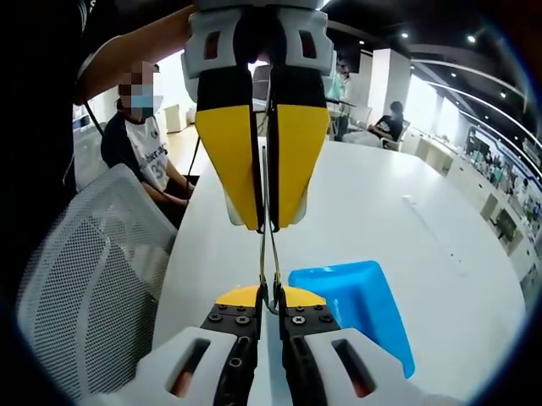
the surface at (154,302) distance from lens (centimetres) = 20
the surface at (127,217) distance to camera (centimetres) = 20
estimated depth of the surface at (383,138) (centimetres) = 179
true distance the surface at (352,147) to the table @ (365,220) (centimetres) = 52
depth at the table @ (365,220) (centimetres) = 34
